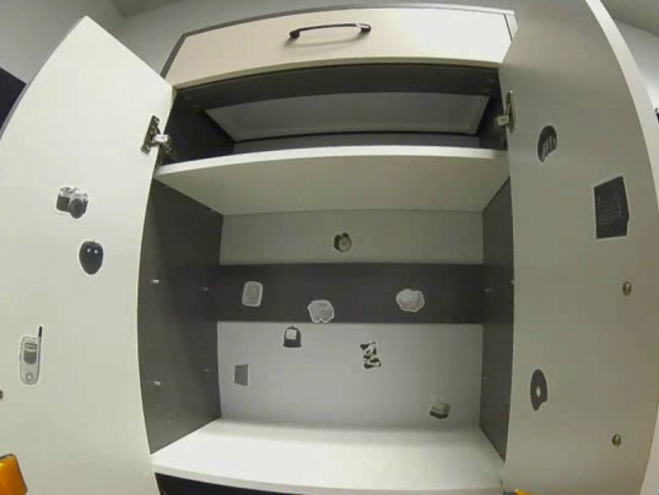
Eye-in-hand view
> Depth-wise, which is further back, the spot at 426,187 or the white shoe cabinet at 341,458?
spot at 426,187
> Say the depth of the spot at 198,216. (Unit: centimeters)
65.1
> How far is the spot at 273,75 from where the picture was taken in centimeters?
51.6
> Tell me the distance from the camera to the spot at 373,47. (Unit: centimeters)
47.8
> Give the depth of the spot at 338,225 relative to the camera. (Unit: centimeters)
72.5
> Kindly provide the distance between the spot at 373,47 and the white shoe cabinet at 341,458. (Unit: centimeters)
63.2
